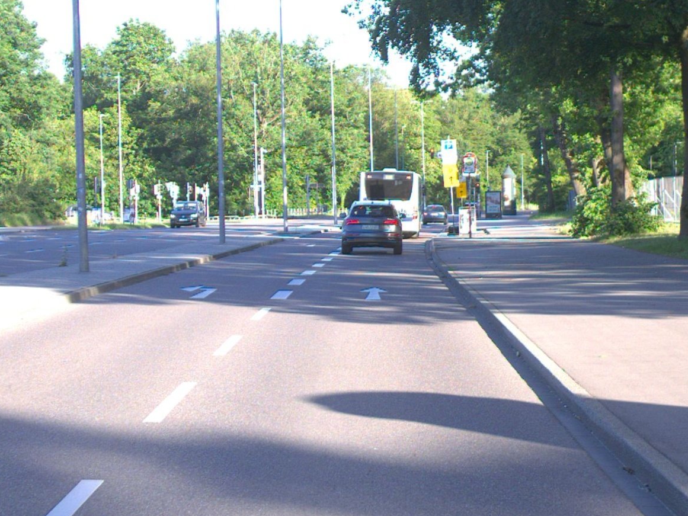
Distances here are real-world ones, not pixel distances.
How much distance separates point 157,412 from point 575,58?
35.9 m

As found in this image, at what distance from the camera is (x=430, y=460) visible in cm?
1218

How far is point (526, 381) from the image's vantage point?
17383mm

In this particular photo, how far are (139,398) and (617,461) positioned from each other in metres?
4.82

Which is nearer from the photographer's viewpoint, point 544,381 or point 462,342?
point 544,381

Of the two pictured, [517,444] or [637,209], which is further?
[637,209]

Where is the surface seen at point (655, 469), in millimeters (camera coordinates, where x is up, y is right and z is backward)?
(-1187, 1762, -11468)

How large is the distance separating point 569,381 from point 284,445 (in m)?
4.26

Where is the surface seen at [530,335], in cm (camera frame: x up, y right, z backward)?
(-82, 200, -2178)

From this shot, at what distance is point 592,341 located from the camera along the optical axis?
2033 centimetres

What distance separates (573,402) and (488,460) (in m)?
3.59

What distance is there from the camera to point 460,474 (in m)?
11.6

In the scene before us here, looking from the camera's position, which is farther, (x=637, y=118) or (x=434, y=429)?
(x=637, y=118)

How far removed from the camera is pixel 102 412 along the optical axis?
48.8 feet

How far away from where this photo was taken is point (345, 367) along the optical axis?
18651 millimetres

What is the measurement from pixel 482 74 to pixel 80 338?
41865 mm

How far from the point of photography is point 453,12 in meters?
49.3

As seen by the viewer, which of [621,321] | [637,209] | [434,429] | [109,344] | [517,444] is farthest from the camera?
[637,209]

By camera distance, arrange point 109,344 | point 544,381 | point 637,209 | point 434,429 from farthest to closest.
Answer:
point 637,209, point 109,344, point 544,381, point 434,429

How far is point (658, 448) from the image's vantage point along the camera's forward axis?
11.9 meters

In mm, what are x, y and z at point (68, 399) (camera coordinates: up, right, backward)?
(-1085, -2128, -15692)

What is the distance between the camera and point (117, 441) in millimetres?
13060

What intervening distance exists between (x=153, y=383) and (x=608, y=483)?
6497 mm
